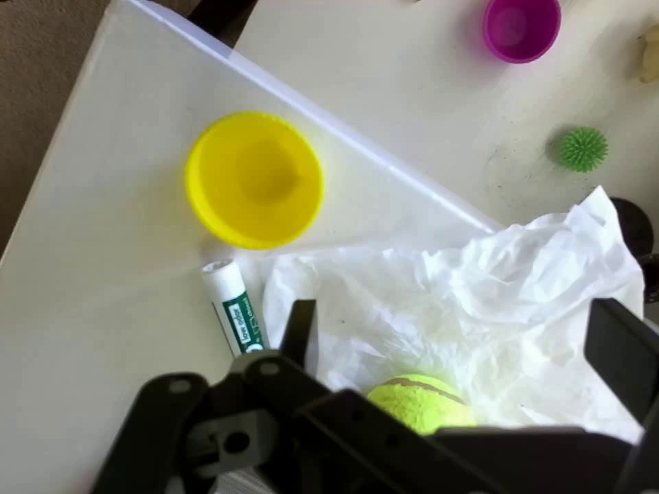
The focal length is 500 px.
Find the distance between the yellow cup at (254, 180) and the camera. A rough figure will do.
25 centimetres.
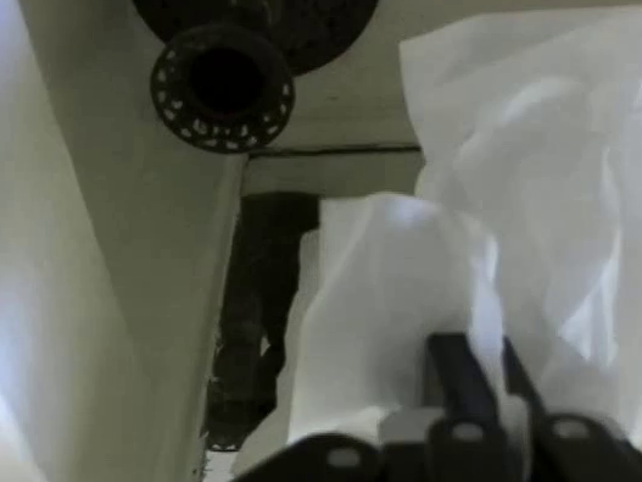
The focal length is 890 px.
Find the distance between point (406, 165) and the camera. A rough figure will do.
39 centimetres.
